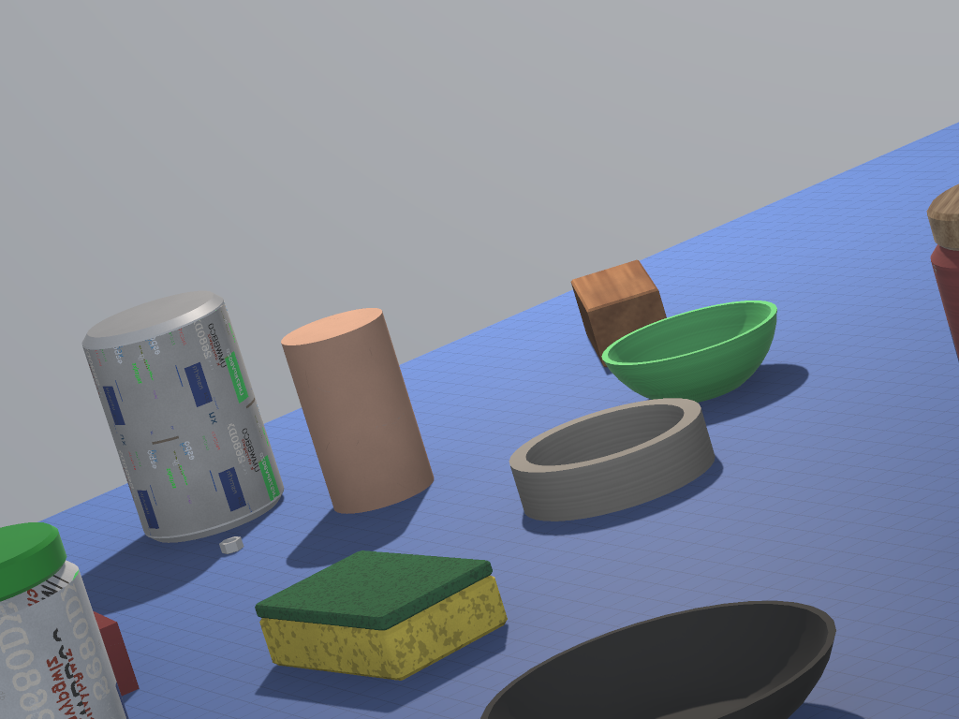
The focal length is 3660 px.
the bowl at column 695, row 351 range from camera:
1.76 meters
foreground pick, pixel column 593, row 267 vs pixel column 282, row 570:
Pixel column 282, row 570
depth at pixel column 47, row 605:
1.48 meters
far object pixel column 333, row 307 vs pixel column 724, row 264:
Pixel column 333, row 307
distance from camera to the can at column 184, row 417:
1.80 meters
